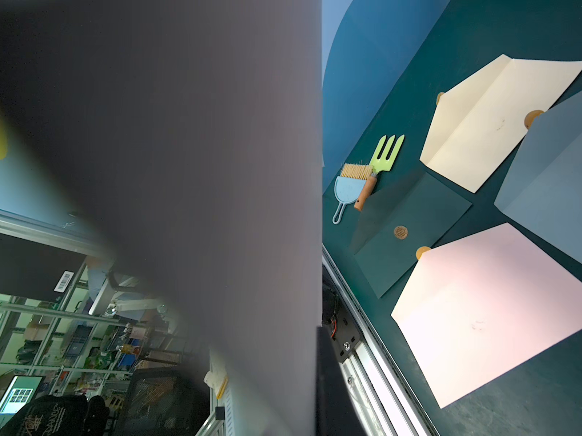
Does the spot at (346, 301) fall at a range of less than 20 cm from the camera? -> no
What's the spatial distance between the spot at (526, 216) and the spot at (455, 303)? Use cm. Round it. -> roughly 15 cm
If I drew a straight line from the spot at (433, 81) to the spot at (354, 169), how long would it be? Use cm. Round it. -> About 26 cm, straight-line.
Is the camera more than 20 cm away from the spot at (526, 216)? -> yes
Distance, the spot at (346, 301) to the spot at (534, 275)? Use cm. Round it. -> About 31 cm apart.
